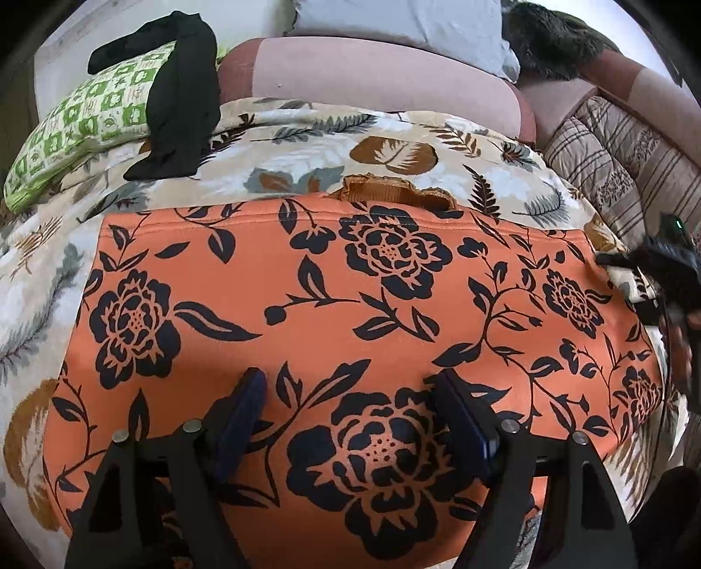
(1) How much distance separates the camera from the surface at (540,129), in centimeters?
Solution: It's roughly 49.6 cm from the lens.
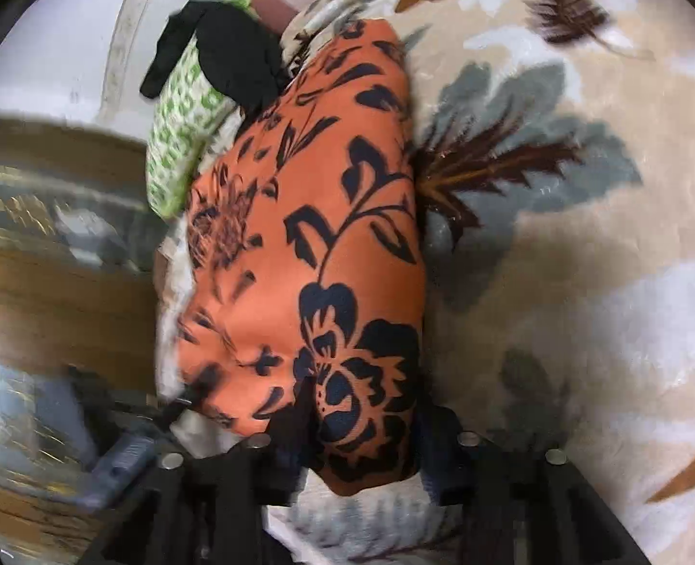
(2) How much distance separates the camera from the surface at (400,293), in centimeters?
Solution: It's roughly 10.7 cm from the lens.
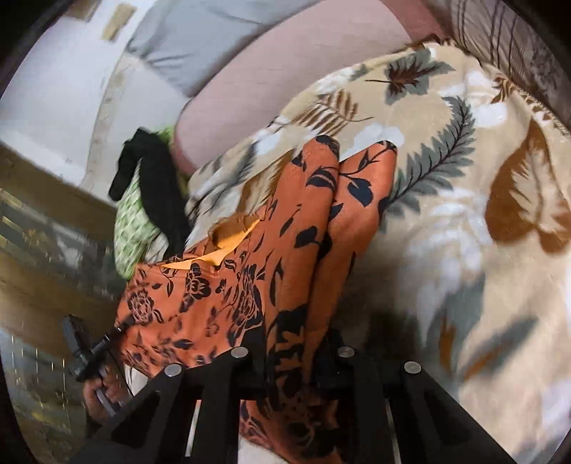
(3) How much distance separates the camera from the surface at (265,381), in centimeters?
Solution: It's roughly 6.8 cm from the lens.
